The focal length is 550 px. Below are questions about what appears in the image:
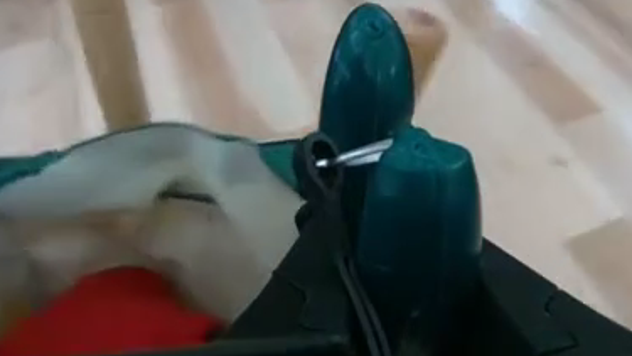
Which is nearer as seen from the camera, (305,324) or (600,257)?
(305,324)

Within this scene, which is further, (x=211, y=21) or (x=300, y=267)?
(x=211, y=21)

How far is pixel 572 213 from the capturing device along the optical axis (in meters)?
0.30

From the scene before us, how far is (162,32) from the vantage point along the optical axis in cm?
45.4

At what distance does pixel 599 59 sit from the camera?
38.1 centimetres

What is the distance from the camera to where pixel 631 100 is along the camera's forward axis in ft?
1.15

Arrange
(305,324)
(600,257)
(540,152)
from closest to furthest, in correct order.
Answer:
1. (305,324)
2. (600,257)
3. (540,152)

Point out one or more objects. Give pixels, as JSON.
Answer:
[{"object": "teal-handled pruning shears", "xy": [393, 166]}]

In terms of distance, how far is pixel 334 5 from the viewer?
458mm

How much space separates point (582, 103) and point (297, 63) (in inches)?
8.17

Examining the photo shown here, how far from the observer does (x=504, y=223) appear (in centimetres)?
30.4

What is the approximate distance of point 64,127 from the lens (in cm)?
39.5

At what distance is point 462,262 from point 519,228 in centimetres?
24.3

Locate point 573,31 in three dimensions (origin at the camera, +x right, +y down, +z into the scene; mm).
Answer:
(202, -115, 404)

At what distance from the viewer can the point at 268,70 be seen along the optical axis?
16.22 inches

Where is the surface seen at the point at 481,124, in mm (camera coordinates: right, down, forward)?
(110, -36, 354)

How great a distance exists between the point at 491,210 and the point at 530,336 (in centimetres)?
26.2
